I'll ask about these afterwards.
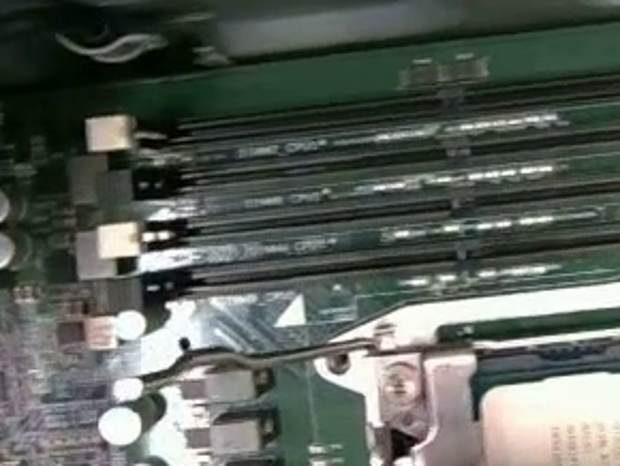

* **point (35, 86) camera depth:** 19 centimeters
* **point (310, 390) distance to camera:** 18 centimeters
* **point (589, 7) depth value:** 16 centimeters
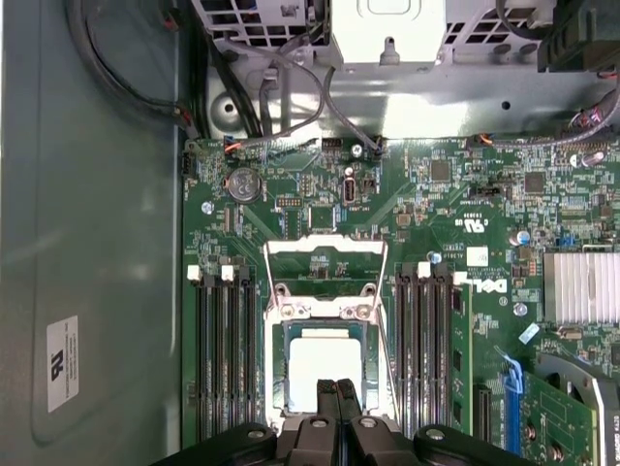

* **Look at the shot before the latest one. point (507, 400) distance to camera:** 16 centimeters
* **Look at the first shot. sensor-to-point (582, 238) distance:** 17 centimeters
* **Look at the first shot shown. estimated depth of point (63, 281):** 19 centimeters
